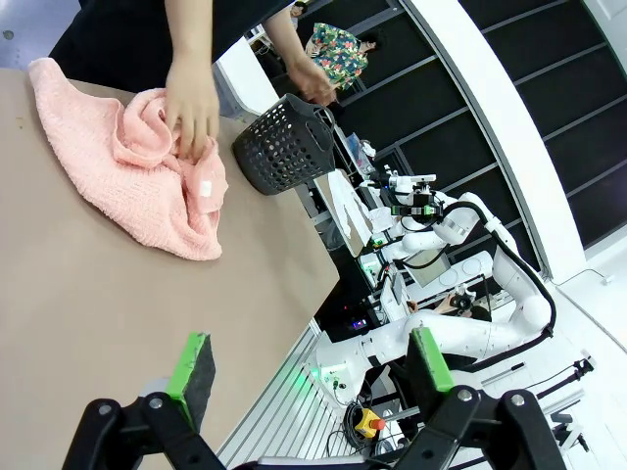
Query: Report the depth value at the spot at pixel [507, 146]. In centimeters, please. Number only.
Result: 367.6
Query: Is it the spot at pixel [386, 304] or the spot at pixel [93, 429] that's farther from the camera?
Result: spot at pixel [386, 304]
Query: Not the pixel distance, the real one: how far is the basket at [282, 145] from the spot at pixel [95, 124] in centimeters? Number only.
Result: 46.1
Query: How far does the camera sit from the spot at pixel [132, 365] in centimeters? Number only.
Result: 35.7
Query: How far is the spot at pixel [132, 365] away from the spot at pixel [390, 159] in centimeters? Number only.
Result: 428.0
Query: Okay, the spot at pixel [95, 124] versus the basket at [282, 145]: which one's closer to the camera?
Result: spot at pixel [95, 124]
Query: What's the depth to the spot at pixel [390, 159] in centimeters? Number only.
Result: 430.2
Query: How distant is the spot at pixel [153, 277] from the spot at pixel [93, 429] in centimeters? Number only.
Result: 40.9
